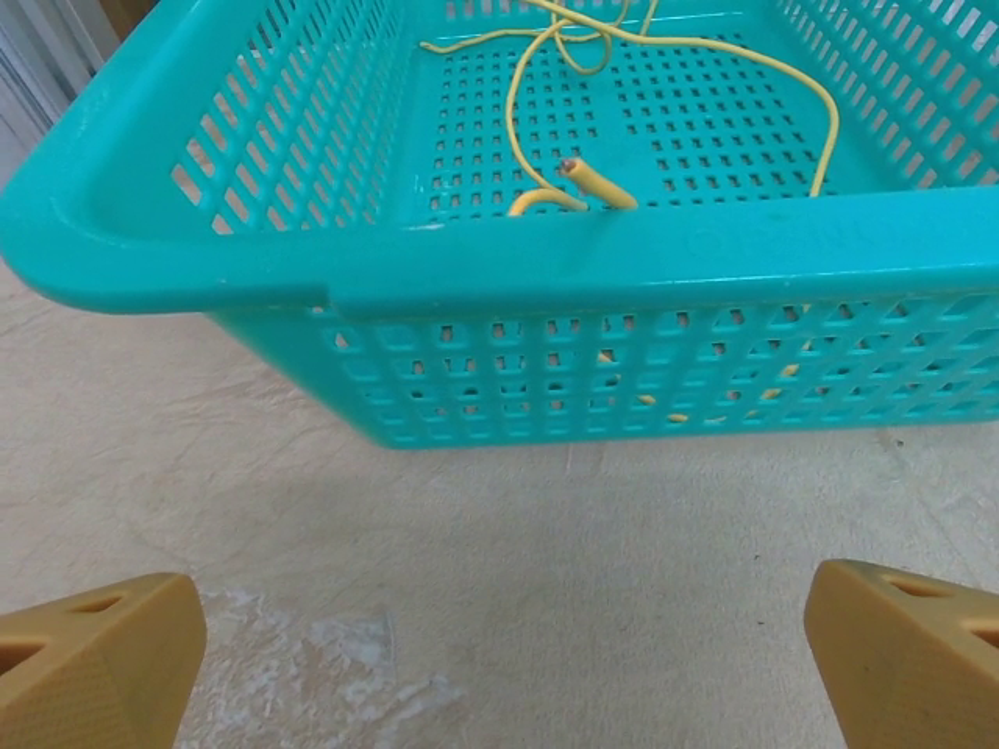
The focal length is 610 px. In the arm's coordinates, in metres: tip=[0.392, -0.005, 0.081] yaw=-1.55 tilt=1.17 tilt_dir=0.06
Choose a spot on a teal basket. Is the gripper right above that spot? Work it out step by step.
Teal basket: at (300, 178)
Going straight down, the gripper lands at: (518, 696)
Offset right in the image ≈ -0.061 m
Offset up in the image ≈ 0.129 m
Image right, in the arm's axes = (cos(yaw), sin(yaw)) = (cos(-1.55), sin(-1.55)) = (0.021, -1.000)
Image up, in the arm's axes = (-sin(yaw), cos(yaw)) = (1.000, 0.021)
Move = offset right × image right + offset up × image up = -0.061 × (0.021, -1.000) + 0.129 × (1.000, 0.021) = (0.128, 0.064) m
Target = tip + move = (0.392, -0.005) + (0.128, 0.064) = (0.520, 0.059) m
Length of the move = √(0.128² + 0.064²) = 0.143 m
Lined up (within 0.02 m)? 0.143 ≥ 0.02, so no
